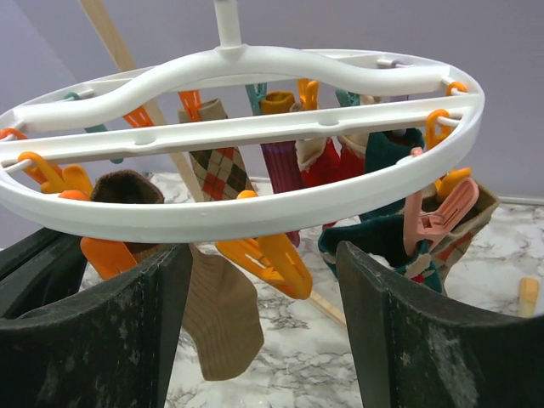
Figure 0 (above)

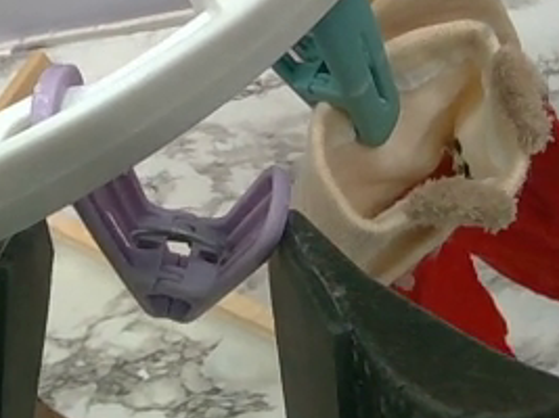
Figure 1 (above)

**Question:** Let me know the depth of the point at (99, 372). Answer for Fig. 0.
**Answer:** 0.073 meters

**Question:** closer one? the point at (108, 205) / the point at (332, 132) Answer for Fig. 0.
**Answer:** the point at (108, 205)

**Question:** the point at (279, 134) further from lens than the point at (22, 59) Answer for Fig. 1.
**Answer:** no

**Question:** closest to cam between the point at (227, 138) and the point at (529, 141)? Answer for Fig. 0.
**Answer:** the point at (227, 138)

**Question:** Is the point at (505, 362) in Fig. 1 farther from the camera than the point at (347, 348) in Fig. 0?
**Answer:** no

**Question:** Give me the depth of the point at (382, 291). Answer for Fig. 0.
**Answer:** 0.087 meters

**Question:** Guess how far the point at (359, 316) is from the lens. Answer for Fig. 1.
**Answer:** 0.096 meters

